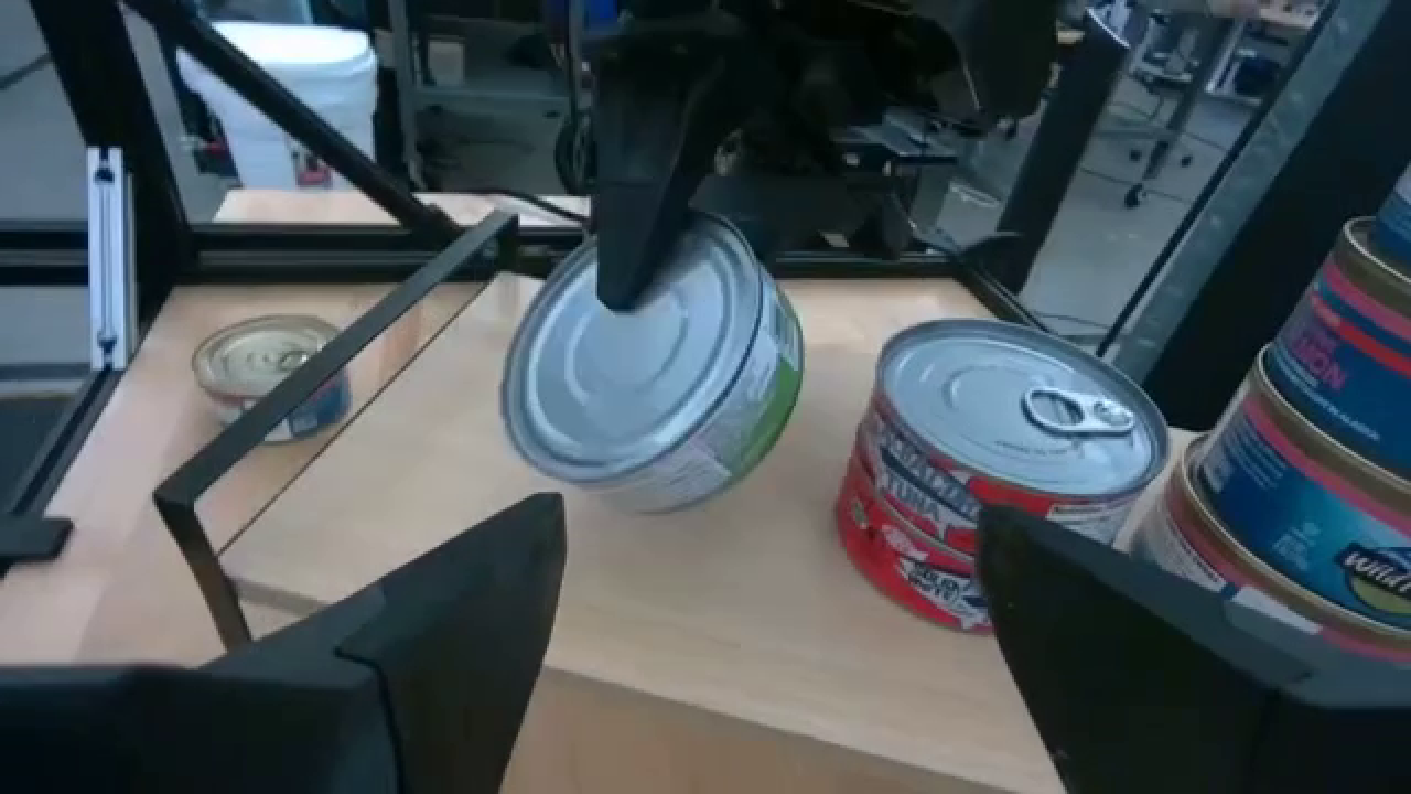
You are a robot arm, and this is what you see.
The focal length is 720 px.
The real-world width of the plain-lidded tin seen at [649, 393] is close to 0.08 m.
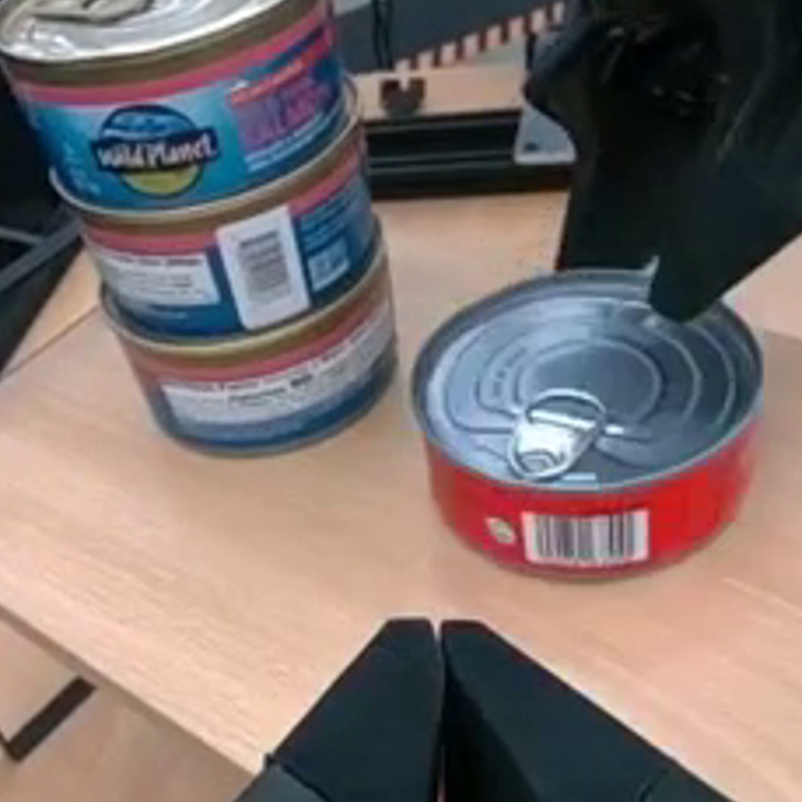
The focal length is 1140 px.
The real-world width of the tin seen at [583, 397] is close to 0.08 m.
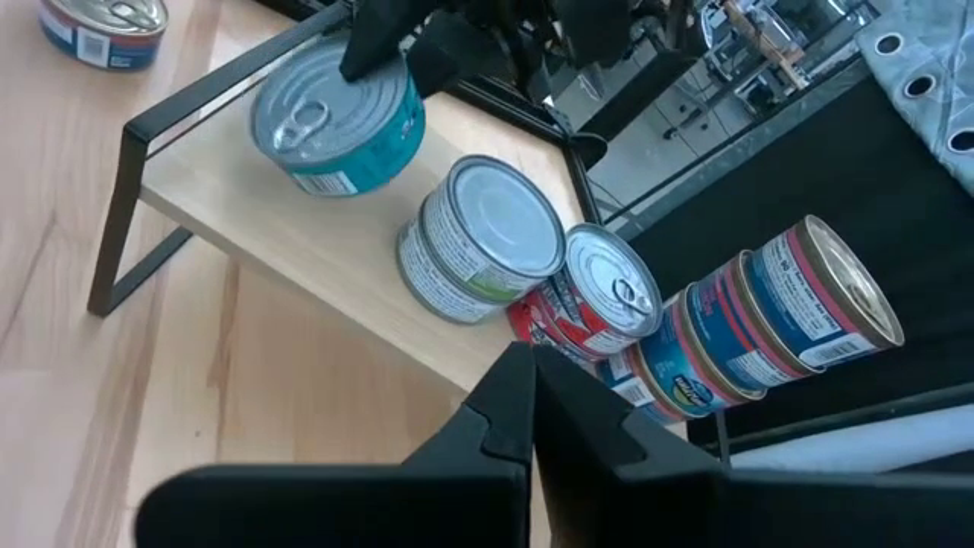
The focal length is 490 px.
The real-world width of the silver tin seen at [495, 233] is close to 0.07 m.
